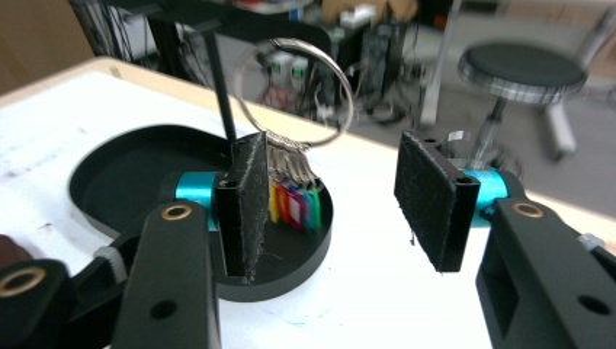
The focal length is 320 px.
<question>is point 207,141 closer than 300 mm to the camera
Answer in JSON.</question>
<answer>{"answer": false}</answer>
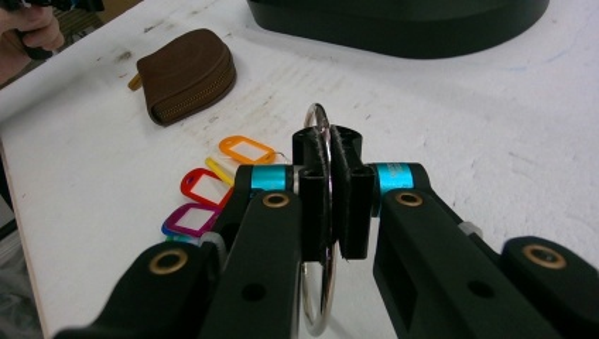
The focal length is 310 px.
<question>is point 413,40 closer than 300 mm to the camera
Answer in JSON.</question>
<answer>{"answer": true}</answer>
